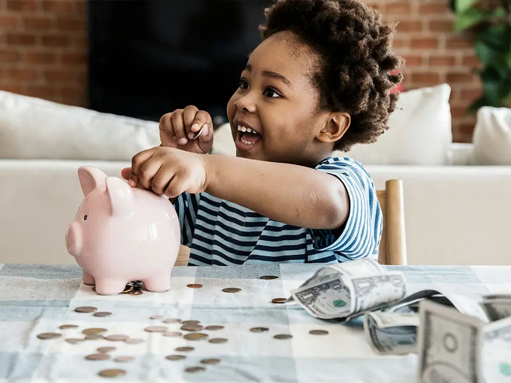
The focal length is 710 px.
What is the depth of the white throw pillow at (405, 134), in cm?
207.6
